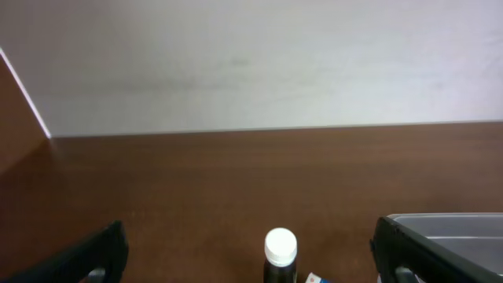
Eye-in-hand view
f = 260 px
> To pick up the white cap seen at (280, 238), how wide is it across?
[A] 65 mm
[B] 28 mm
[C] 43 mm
B
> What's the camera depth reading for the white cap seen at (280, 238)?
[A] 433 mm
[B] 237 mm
B
